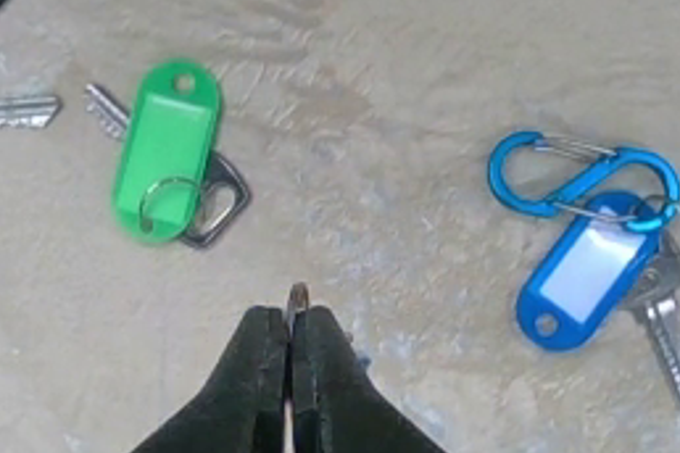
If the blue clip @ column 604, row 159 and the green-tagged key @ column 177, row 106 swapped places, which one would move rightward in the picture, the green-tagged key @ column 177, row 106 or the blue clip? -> the green-tagged key
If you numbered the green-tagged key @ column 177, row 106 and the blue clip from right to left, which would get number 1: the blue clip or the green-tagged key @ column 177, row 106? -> the blue clip
